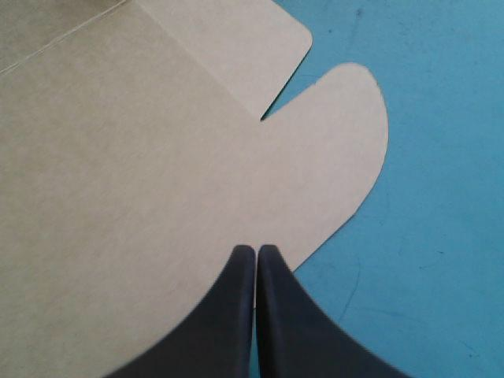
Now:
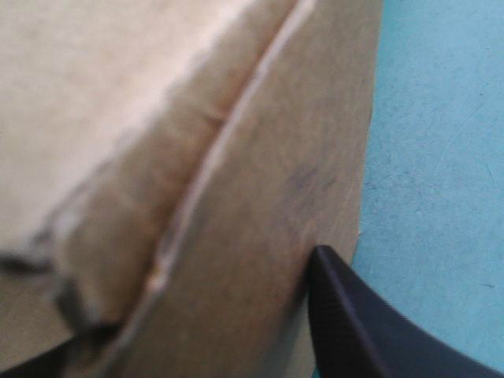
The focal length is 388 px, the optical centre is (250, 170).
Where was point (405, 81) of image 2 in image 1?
out of view
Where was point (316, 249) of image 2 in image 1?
on the gripper
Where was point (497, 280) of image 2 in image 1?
[257, 47]
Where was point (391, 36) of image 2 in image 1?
out of view
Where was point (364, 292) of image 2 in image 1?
on the gripper
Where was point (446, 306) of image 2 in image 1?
[230, 62]
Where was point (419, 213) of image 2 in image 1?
[217, 19]
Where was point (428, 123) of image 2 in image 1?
out of view
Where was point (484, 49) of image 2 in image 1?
out of view
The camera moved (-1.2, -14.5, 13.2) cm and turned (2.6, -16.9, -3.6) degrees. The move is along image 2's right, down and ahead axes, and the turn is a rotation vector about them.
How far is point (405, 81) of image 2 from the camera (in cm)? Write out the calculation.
In image 1: out of view, so can't triangulate
Depth by eye: about 26.9 cm
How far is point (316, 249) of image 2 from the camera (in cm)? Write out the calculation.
In image 1: it moves with the camera, so can't triangulate
Depth by eye: about 11.6 cm
